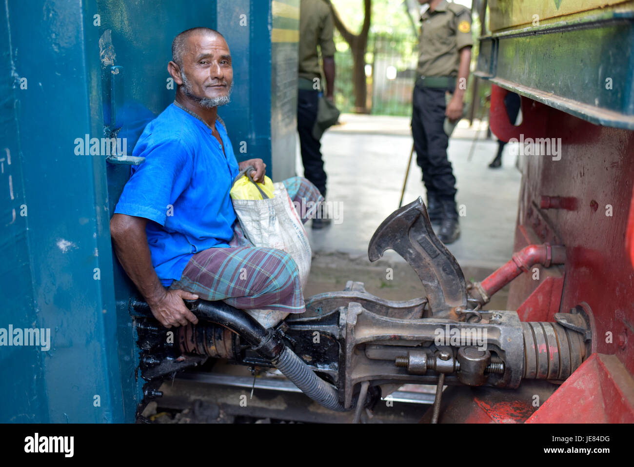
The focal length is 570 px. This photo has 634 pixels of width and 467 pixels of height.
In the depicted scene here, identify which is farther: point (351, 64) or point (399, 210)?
point (351, 64)

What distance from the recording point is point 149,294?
2.12m

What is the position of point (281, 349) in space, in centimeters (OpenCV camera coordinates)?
(-14, 46, 225)

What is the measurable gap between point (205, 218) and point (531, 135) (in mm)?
1744

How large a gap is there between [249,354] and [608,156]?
5.34 ft

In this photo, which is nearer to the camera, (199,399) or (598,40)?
(598,40)

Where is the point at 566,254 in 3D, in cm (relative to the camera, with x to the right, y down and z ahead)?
(107, 9, 244)

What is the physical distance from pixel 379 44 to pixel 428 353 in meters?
14.7

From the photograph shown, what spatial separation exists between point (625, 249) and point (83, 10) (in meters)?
1.82

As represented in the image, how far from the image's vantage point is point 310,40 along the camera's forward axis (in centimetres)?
511

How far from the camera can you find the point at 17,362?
187 cm

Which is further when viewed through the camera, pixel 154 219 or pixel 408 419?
pixel 408 419

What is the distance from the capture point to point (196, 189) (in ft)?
7.29

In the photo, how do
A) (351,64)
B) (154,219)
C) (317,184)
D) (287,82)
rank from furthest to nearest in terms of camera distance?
1. (351,64)
2. (317,184)
3. (287,82)
4. (154,219)

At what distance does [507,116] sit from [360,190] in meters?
3.47

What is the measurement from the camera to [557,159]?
264cm

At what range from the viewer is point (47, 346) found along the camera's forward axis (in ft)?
6.43

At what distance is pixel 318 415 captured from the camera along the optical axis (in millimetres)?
2785

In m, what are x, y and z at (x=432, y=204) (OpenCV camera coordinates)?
(1.04, -0.26, 5.13)

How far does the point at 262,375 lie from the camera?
3012 millimetres

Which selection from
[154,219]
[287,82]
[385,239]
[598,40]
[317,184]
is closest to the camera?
[598,40]

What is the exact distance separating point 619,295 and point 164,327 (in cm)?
165

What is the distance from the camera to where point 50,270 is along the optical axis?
1.89 m
